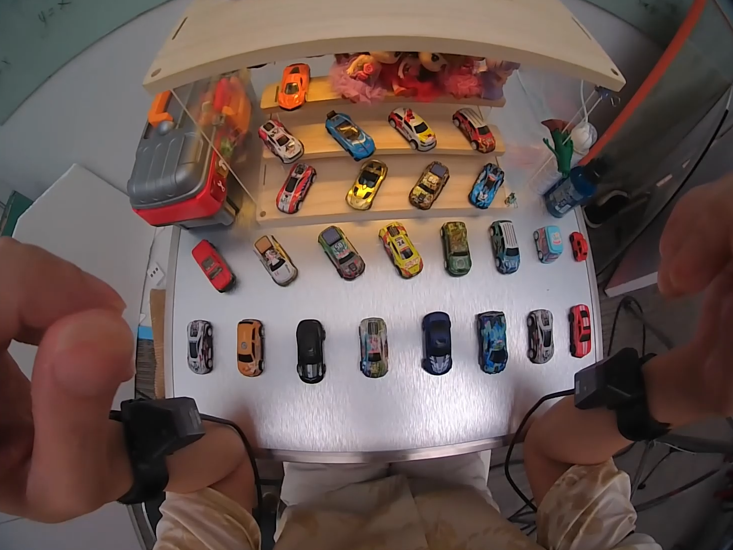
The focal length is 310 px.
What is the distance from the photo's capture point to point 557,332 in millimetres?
340

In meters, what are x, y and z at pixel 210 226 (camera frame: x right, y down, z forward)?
(-0.209, -0.064, 0.372)

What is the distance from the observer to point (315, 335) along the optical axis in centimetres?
32.4

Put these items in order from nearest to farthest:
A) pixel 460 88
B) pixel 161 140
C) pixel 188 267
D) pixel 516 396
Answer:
pixel 161 140, pixel 460 88, pixel 516 396, pixel 188 267

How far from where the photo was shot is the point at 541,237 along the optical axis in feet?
1.139

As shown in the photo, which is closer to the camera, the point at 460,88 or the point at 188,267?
the point at 460,88

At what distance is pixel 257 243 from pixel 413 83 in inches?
10.11

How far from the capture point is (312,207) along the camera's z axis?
35.8 centimetres

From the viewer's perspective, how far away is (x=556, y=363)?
0.332 meters

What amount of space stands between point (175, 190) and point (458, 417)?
1.281 feet

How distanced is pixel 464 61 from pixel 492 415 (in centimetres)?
41.5

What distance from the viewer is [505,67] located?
0.244 meters

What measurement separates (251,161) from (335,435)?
0.360 meters

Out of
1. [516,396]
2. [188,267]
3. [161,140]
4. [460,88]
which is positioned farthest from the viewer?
[188,267]

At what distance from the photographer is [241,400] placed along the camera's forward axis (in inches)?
12.72

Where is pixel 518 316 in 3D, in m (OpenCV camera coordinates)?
(0.188, 0.051, 0.344)

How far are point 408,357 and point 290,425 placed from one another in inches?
6.20

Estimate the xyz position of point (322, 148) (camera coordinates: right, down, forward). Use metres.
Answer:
(-0.049, -0.147, 0.332)

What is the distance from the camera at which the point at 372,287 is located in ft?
1.150

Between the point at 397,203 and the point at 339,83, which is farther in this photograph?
the point at 397,203

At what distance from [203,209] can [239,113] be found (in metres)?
0.133

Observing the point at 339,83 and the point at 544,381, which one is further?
the point at 544,381

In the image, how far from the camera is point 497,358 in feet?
1.040
